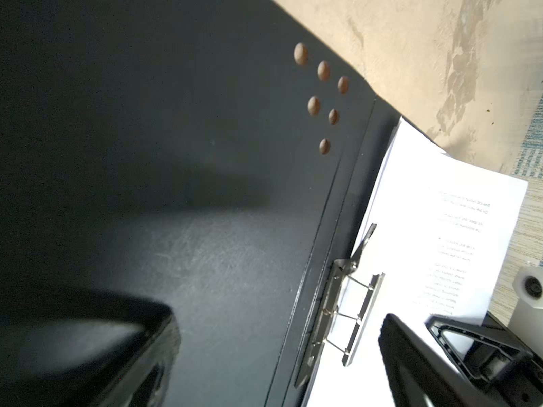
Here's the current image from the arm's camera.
**Say which is more distant from the camera: the files at 442,226 or the spot at pixel 109,40.**
The files at 442,226

**Which one is deeper in the image, the spot at pixel 451,53 or the spot at pixel 111,182?**
The spot at pixel 451,53

**Looking at this photo, would you say the spot at pixel 357,101 is nearer to the camera than the spot at pixel 200,300? (yes/no)**
No

**Is it more than 6 centimetres from the camera to the spot at pixel 262,286? (yes/no)**
Yes

